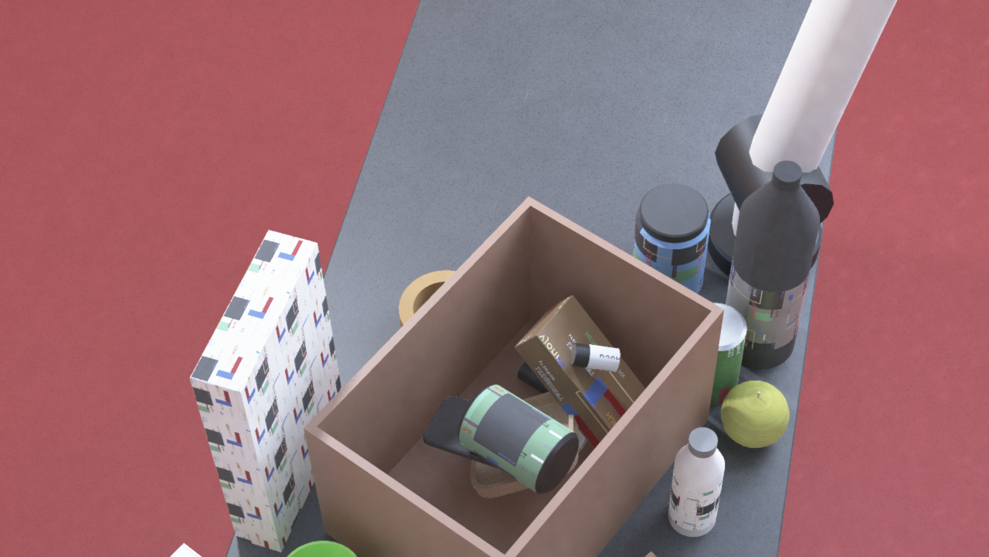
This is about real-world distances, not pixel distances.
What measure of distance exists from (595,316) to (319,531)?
39.9 cm

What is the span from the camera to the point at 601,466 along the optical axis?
174.3 centimetres

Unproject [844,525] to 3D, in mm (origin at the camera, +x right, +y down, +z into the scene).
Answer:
(596, 420, 2929)

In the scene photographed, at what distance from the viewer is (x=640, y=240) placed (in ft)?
6.648

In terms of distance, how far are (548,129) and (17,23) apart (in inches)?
71.75

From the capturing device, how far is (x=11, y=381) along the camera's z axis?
3142mm

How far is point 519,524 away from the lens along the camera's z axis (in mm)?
1923

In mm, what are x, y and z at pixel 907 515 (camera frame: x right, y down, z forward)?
(705, 404, 2938)

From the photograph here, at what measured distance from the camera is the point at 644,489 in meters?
1.923

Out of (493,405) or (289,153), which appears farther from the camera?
(289,153)

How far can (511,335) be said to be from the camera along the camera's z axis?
206.7cm

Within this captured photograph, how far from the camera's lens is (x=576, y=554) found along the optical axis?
5.995ft

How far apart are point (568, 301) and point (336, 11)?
190.9 centimetres

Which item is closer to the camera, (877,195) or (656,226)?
(656,226)

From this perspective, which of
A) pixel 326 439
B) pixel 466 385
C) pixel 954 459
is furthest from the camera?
pixel 954 459

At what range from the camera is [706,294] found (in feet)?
6.928

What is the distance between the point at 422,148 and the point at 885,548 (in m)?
1.170
